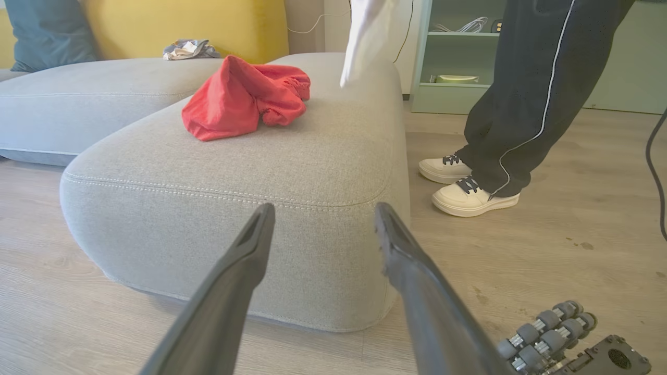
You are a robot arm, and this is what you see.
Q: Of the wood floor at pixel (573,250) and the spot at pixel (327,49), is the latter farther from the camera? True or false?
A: true
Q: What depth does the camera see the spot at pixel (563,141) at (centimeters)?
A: Roughly 121.4 centimeters from the viewpoint.
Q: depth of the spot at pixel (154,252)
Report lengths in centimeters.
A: That's 37.3 centimeters.
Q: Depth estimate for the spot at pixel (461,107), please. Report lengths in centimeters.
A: I'd estimate 151.8 centimeters.
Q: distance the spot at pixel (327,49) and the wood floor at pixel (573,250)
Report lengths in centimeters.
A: Looks like 153.1 centimeters.
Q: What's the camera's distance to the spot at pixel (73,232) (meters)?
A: Its depth is about 0.401 meters.
